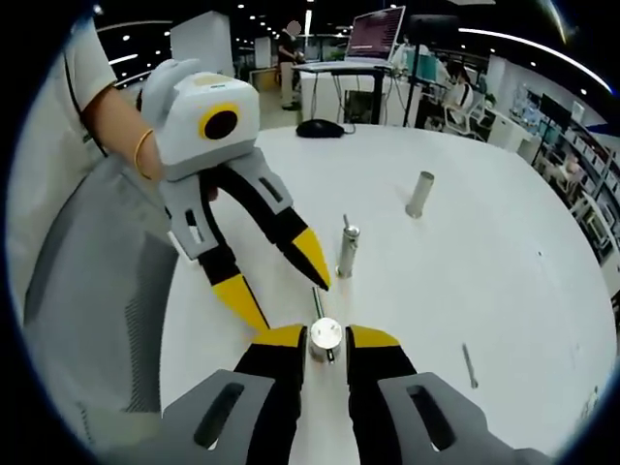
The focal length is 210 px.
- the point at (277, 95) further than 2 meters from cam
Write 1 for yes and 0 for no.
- 1
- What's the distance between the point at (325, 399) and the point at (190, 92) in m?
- 0.230 meters
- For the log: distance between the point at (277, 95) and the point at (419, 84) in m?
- 3.725 meters
